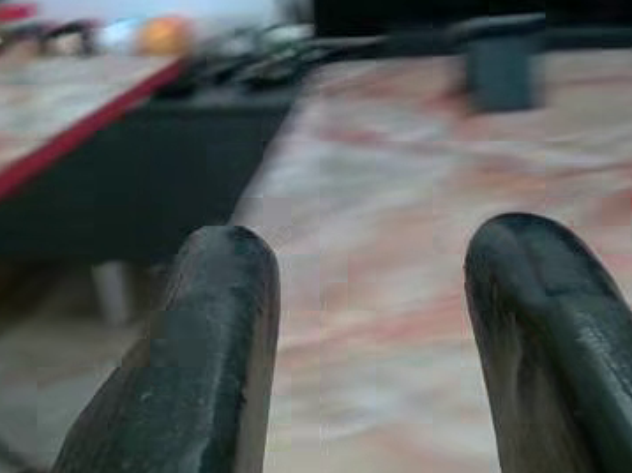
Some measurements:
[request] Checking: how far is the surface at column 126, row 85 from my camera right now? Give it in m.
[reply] I'd say 0.865 metres.
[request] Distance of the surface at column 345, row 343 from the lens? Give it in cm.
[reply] Approximately 31.7 centimetres.
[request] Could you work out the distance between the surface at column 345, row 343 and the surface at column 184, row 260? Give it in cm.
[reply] That's roughly 23.1 centimetres.
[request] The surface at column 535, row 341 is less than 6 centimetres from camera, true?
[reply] Nope.
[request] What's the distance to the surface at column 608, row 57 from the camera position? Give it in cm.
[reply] Close to 79.7 centimetres.
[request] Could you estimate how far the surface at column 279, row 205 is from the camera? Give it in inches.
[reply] 18.4 inches or so.
